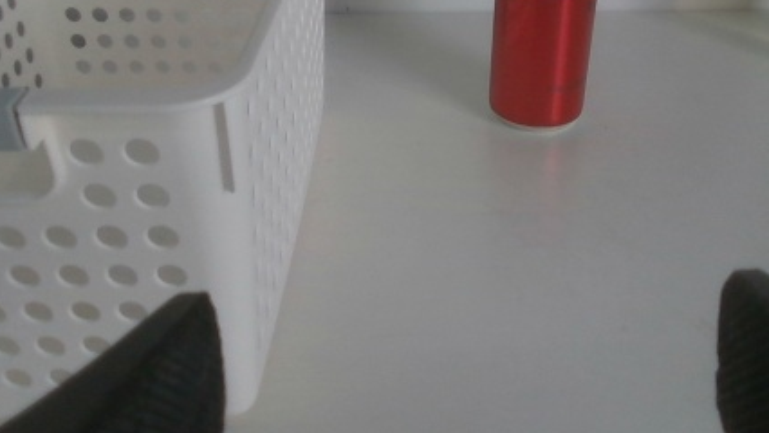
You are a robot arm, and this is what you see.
Want the white perforated dustbin @ column 74, row 130 closer to the image centre? Push it from which side, right or left? Format: JSON
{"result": "left"}
If a pan meant to centre the white perforated dustbin @ column 74, row 130 went the wrong way, which edge of the view would the white perforated dustbin @ column 74, row 130 drift toward, right or left? Format: JSON
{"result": "left"}
